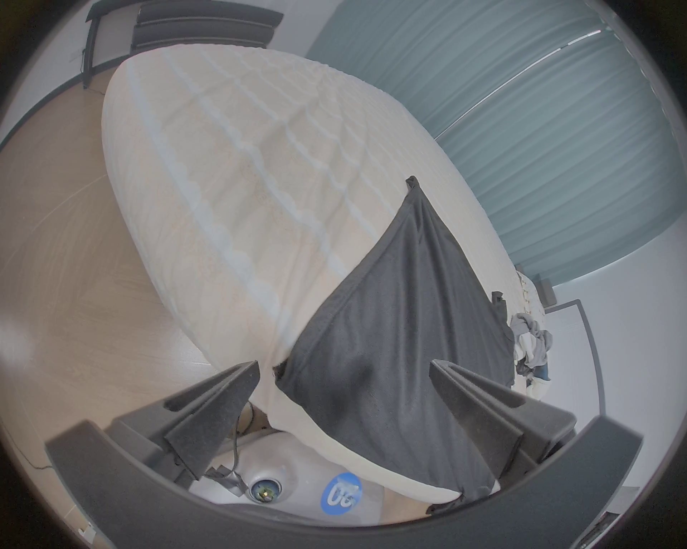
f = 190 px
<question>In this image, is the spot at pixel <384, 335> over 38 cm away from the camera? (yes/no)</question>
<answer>no</answer>
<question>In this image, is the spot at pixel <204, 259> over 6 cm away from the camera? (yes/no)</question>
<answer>yes</answer>
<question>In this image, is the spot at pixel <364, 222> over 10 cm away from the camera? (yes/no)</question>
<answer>yes</answer>
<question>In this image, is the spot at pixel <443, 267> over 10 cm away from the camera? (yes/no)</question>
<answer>yes</answer>
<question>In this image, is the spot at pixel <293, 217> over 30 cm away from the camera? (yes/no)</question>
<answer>no</answer>
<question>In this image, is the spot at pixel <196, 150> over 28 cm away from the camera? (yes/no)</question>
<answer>no</answer>
